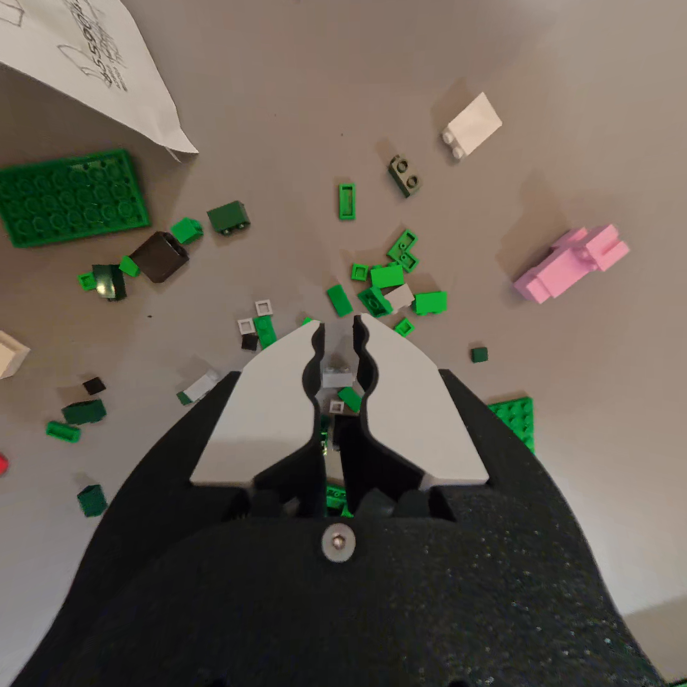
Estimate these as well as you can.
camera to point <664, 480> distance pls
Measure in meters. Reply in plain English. The camera is separated from point <664, 480> by 0.193 meters.
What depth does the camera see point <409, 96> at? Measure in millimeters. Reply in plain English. From the viewpoint of this photo, point <409, 96> is 133 millimeters away.
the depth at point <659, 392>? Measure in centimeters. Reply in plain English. The depth of point <659, 392> is 17.6 centimeters.
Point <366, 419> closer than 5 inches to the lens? yes
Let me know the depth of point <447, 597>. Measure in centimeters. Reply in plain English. The depth of point <447, 597> is 4.4 centimeters.
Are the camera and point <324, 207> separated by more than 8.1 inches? no
